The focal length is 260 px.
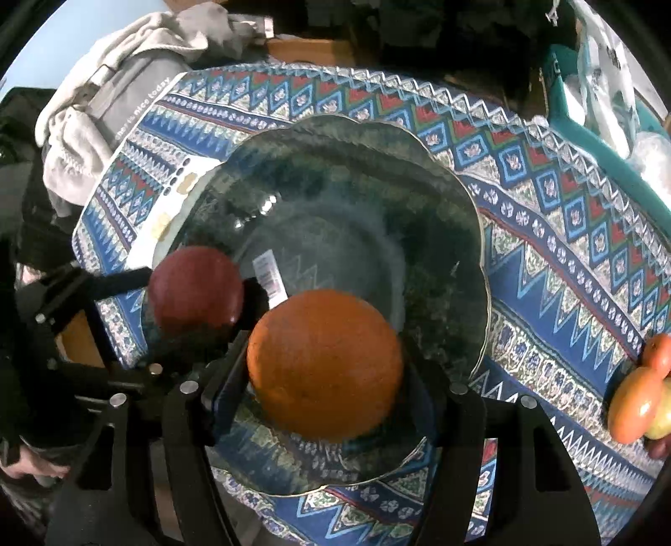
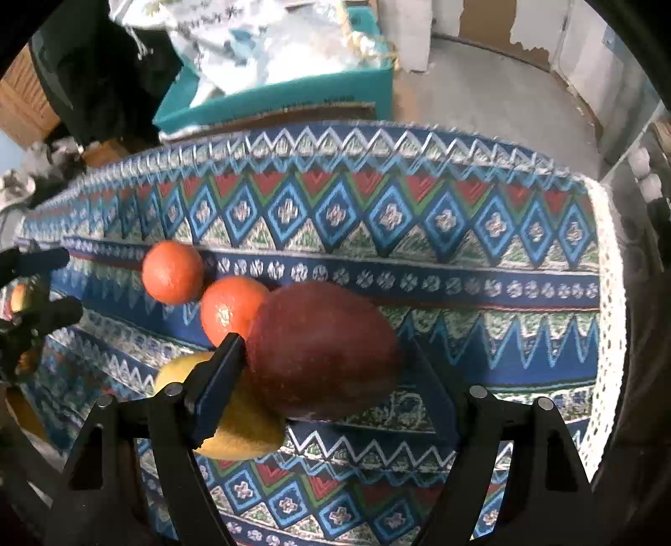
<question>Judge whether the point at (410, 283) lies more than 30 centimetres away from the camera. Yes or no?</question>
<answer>No</answer>
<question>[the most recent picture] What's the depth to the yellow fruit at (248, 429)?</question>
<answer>The depth is 10.1 centimetres.</answer>
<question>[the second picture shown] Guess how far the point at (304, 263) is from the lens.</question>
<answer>Its depth is about 17.0 centimetres.</answer>
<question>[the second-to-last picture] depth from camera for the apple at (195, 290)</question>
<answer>Looks like 15.4 centimetres.</answer>
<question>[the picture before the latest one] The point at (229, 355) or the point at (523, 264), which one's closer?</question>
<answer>The point at (229, 355) is closer.</answer>
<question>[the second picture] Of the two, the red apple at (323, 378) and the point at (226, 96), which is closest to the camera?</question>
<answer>The red apple at (323, 378) is in front.</answer>
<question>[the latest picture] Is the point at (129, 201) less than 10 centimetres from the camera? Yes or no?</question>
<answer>No</answer>
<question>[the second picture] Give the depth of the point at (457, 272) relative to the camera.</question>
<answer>The point at (457, 272) sits about 14.8 centimetres away.</answer>
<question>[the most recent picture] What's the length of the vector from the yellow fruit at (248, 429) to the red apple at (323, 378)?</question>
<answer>Around 5.0 centimetres, point to point.</answer>
